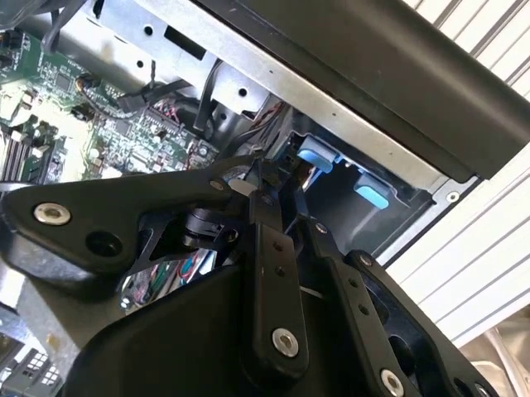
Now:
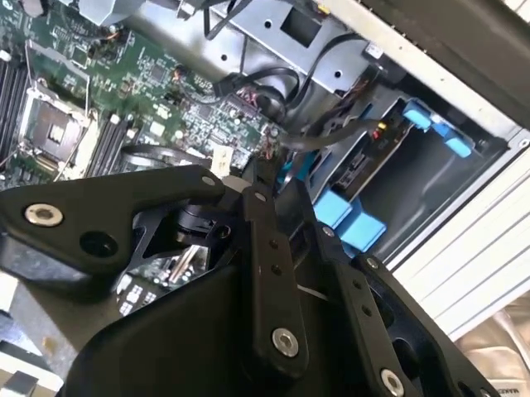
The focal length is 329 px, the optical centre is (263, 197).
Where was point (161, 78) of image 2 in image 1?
[67, 89]
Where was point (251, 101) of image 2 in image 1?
[171, 115]
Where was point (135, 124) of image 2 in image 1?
[46, 141]
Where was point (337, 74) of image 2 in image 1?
[242, 91]
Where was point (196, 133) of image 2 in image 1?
[116, 151]
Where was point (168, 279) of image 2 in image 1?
hidden
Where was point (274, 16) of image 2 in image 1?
[154, 20]
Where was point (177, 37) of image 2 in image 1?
[80, 40]
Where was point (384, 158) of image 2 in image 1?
hidden
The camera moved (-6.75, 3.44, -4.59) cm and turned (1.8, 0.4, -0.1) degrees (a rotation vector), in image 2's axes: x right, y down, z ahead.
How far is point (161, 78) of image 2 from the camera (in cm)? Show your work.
In image 1: (67, 89)
Lens distortion: small
Corrected for the turn = (67, 89) rotated by (-1.8, -0.4, 0.1) degrees = (66, 100)
Parallax in x = 66 − 161 = -95 px
Pixels from centre = 66 − 263 = -197 px
Depth = (focal length × move right − pixels from centre × move ahead) ÷ parallax = (329 × (-6.75) − (-197) × (-4.59)) ÷ (-95) = (-2220.75 − 904.23) ÷ (-95) = -3124.98 ÷ (-95) = 32.9 cm
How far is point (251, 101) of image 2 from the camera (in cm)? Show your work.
In image 1: (171, 115)
Lens distortion: small
Corrected for the turn = (171, 115) rotated by (-1.8, -0.4, 0.1) degrees = (169, 126)
Parallax in x = 169 − 251 = -82 px
Pixels from centre = 169 − 263 = -94 px
Depth = (focal length × move right − pixels from centre × move ahead) ÷ parallax = (329 × (-6.75) − (-94) × (-4.59)) ÷ (-82) = (-2220.75 − 431.46) ÷ (-82) = -2652.21 ÷ (-82) = 32.3 cm
